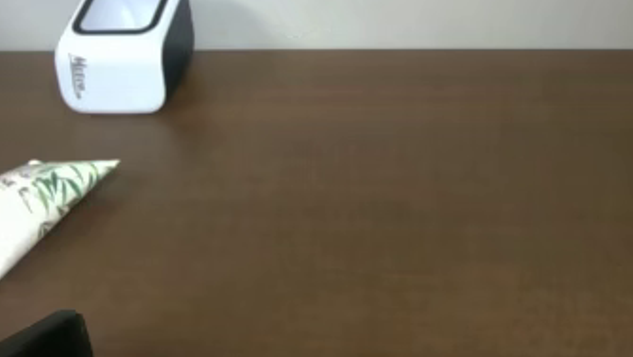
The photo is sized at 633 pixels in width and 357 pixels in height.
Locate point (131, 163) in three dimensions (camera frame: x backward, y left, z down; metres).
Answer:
(-0.482, 0.137, -0.013)

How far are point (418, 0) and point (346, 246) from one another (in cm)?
31.6

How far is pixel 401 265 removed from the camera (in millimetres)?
365

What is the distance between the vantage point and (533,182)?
42.1 centimetres

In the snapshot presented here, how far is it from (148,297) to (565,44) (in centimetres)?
46.9

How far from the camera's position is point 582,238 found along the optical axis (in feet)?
1.212

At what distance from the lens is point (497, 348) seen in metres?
0.310

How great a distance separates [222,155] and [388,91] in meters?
0.167

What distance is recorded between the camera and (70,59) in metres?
0.522

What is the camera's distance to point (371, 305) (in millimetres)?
342

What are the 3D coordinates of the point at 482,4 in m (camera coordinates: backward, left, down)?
(-0.588, -0.167, -0.174)

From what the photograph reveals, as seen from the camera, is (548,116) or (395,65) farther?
(395,65)

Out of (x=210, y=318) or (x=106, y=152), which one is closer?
(x=210, y=318)

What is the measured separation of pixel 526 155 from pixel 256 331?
0.241 m

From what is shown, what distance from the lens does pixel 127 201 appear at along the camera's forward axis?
442mm

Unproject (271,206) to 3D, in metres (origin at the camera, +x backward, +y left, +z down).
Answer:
(-0.423, 0.029, 0.018)

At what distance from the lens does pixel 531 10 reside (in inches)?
22.98

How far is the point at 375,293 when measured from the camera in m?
0.349

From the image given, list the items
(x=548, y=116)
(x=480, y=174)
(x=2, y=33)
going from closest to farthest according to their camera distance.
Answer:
1. (x=480, y=174)
2. (x=548, y=116)
3. (x=2, y=33)

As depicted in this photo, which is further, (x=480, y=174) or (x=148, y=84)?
(x=148, y=84)

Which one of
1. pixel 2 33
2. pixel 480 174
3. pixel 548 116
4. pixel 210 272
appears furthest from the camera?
pixel 2 33

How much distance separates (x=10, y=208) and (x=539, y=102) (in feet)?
1.325

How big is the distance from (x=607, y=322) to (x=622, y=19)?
0.384 metres
